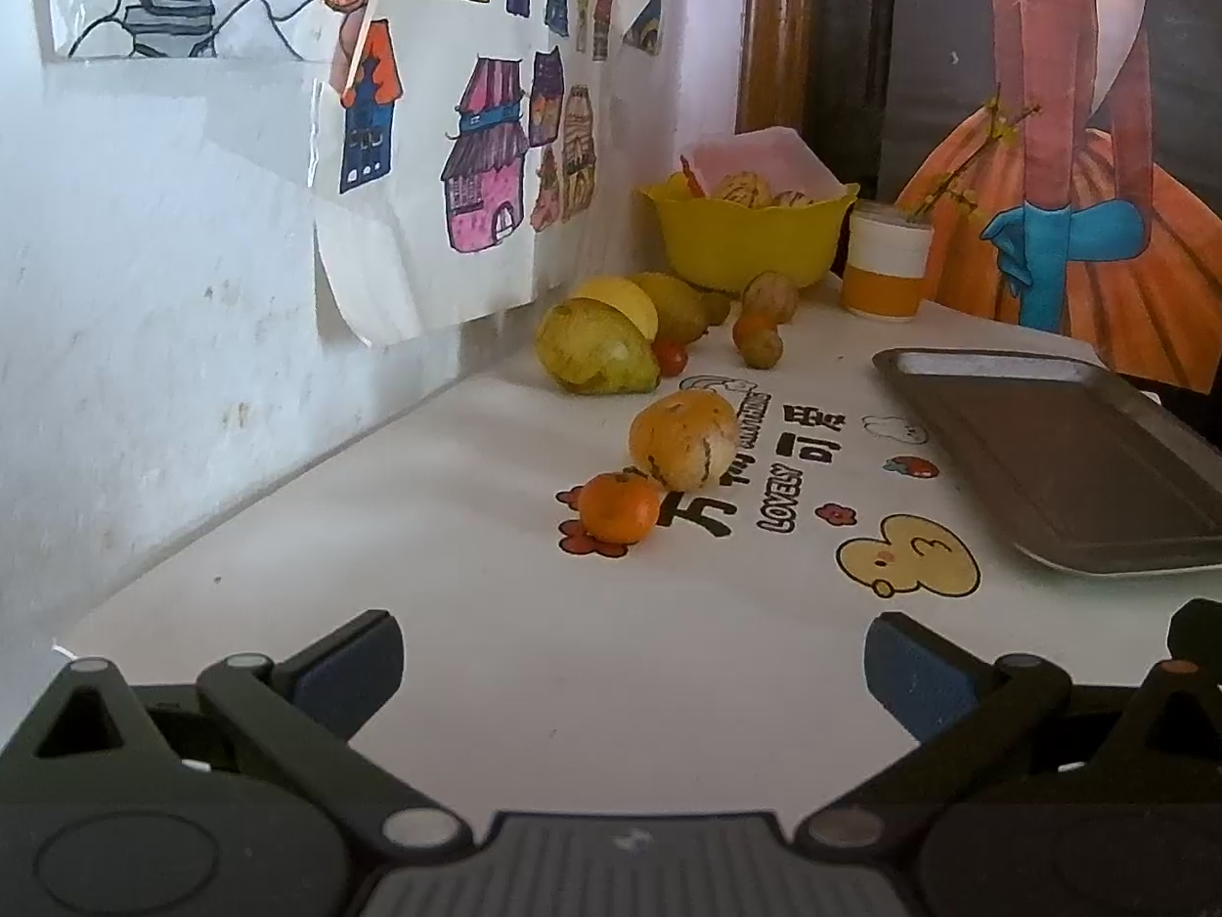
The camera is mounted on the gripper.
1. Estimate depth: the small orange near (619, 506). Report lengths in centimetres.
26.6 cm
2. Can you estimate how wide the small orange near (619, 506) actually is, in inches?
1.2 in
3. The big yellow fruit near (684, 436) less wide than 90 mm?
Yep
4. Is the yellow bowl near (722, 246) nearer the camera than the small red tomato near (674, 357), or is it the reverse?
The small red tomato
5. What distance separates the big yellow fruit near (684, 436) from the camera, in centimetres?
29.6 cm
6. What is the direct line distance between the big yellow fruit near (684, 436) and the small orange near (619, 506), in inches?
1.9 in
